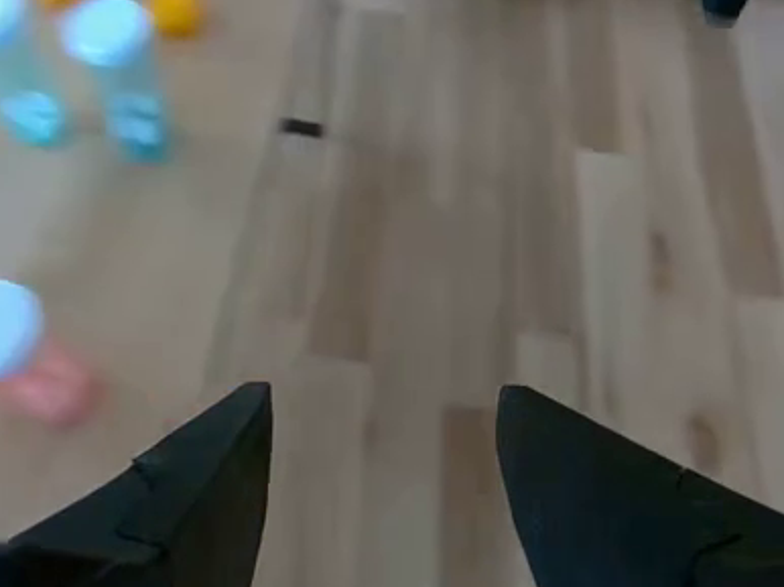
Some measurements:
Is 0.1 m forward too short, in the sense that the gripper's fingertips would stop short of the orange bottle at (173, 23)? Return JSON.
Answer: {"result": true}
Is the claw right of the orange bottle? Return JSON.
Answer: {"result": true}
